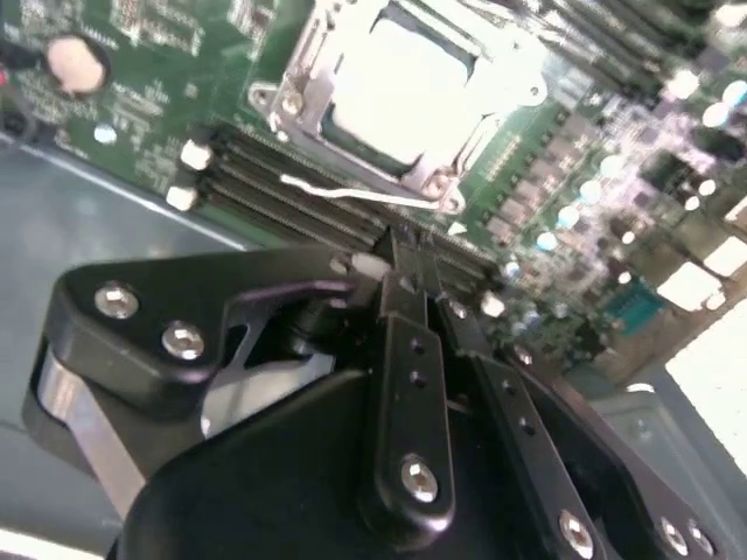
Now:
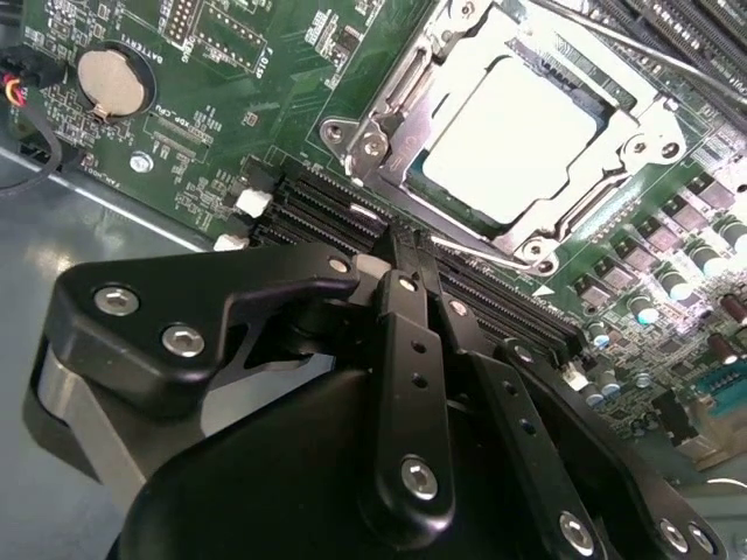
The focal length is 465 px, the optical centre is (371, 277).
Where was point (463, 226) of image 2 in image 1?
[374, 170]
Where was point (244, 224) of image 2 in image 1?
[190, 175]
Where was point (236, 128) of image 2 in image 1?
[180, 99]
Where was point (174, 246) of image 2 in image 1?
[138, 208]
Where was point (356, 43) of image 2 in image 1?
[267, 21]
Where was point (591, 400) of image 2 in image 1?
[516, 331]
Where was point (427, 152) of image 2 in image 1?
[334, 105]
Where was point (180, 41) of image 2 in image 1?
[128, 28]
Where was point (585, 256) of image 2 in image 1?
[484, 192]
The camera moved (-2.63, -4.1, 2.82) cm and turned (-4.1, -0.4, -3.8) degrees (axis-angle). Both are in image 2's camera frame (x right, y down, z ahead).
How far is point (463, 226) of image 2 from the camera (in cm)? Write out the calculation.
Match in image 1: (374, 170)
Lens distortion: small
Without the rotation = (374, 170) rotated by (4.1, 0.4, 3.8) degrees = (386, 135)
Shift in y = 135 − 226 = -91 px
Pixels from centre = 135 − 277 = -142 px
Depth = (focal length × move down − pixels from centre × move ahead) ÷ shift = (465 × (-4.1) − (-142) × 2.82) ÷ (-91) = (-1906.5 − (-400.44)) ÷ (-91) = -1506.06 ÷ (-91) = 16.6 cm
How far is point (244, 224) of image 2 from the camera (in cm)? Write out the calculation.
Match in image 1: (190, 175)
Lens distortion: small
Without the rotation = (190, 175) rotated by (4.1, 0.4, 3.8) degrees = (199, 128)
Shift in y = 128 − 224 = -96 px
Pixels from centre = 128 − 277 = -149 px
Depth = (focal length × move down − pixels from centre × move ahead) ÷ shift = (465 × (-4.1) − (-149) × 2.82) ÷ (-96) = (-1906.5 − (-420.18)) ÷ (-96) = -1486.32 ÷ (-96) = 15.5 cm
